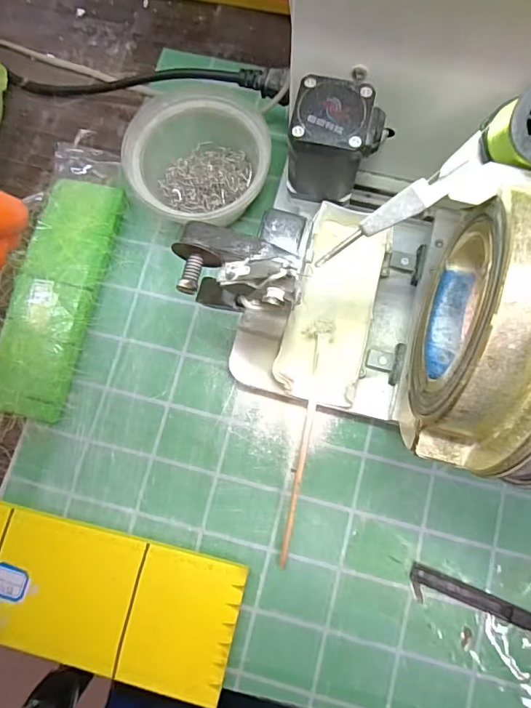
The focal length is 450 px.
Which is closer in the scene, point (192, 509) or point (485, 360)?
point (485, 360)

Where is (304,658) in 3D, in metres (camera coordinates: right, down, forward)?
(0.025, 0.197, 0.293)

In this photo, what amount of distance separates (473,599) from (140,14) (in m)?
0.526

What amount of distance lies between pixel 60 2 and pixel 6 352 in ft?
1.038

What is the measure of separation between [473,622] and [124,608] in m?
0.224

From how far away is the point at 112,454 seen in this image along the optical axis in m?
0.320

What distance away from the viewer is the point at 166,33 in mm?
390

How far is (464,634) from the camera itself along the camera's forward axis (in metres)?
0.293

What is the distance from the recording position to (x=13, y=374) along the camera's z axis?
12.73 inches

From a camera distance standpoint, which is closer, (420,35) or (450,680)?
(420,35)

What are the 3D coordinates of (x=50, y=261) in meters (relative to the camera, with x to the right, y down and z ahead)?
(-0.159, -0.069, 0.336)

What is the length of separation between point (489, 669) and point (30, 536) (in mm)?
309

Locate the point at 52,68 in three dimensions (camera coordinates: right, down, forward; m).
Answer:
(-0.180, -0.242, 0.384)

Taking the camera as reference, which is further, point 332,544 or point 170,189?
point 170,189

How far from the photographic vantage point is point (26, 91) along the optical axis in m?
0.379

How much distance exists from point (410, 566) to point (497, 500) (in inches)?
2.91

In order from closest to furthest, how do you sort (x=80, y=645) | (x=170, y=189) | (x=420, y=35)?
(x=420, y=35) → (x=80, y=645) → (x=170, y=189)

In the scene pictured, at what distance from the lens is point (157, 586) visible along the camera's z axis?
0.292 m

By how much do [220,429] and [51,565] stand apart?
0.458ft

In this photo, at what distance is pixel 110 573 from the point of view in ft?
0.962

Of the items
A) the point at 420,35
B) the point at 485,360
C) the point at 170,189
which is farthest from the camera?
the point at 170,189

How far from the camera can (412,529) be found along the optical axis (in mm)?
306

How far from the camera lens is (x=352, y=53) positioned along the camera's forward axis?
243 millimetres
